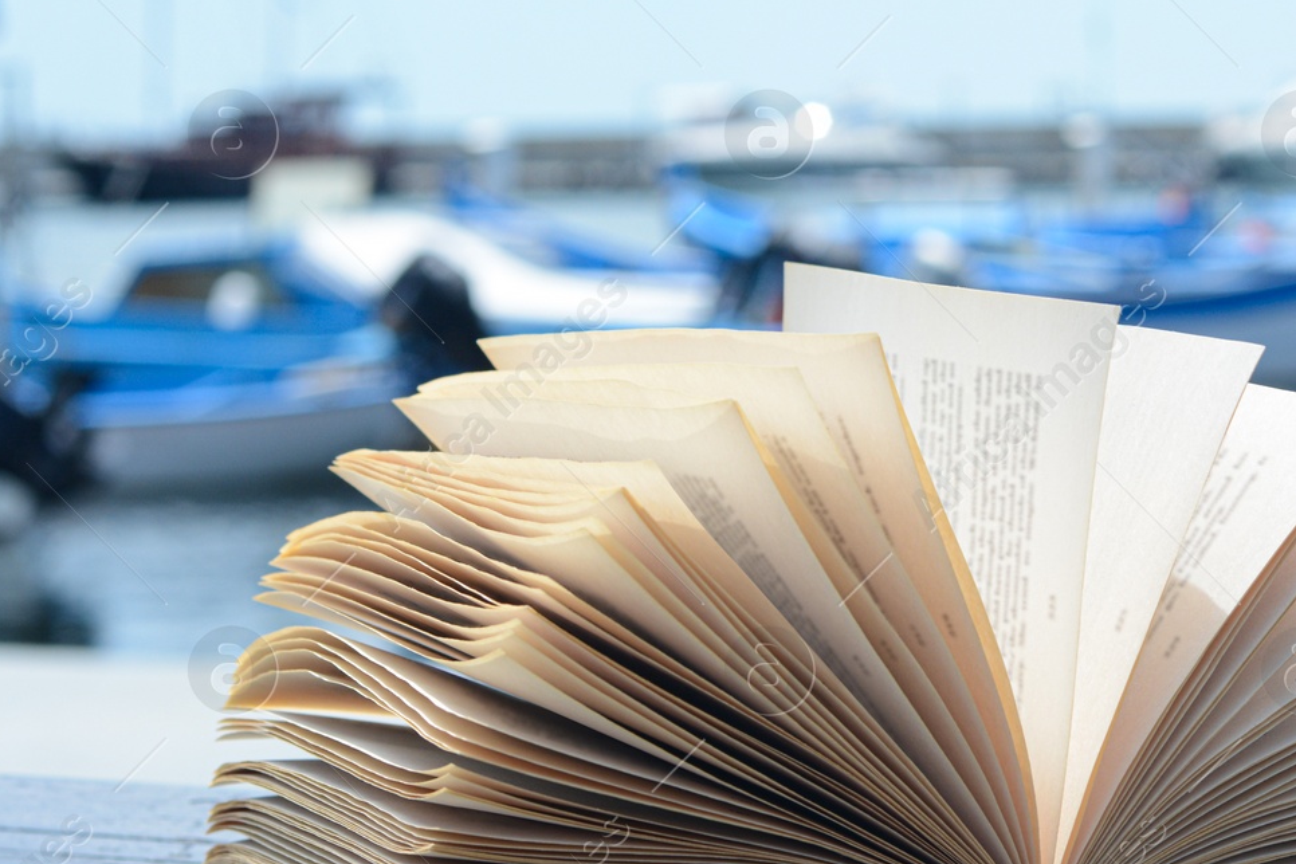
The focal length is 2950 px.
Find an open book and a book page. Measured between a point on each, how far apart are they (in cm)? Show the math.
Open book: pixel (888, 674), depth ≈ 52.0 cm
Book page: pixel (996, 459), depth ≈ 52.5 cm
Gap in the image plane ≈ 4.2 cm
Depth gap = 52.5 − 52.0 = 0.5 cm
Total distance = √(gap in the image plane² + depth gap²) = √(4.2² + 0.5²) = 4.2 cm
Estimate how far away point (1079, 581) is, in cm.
52.2
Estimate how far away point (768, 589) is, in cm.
52.1
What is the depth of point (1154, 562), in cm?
52.2
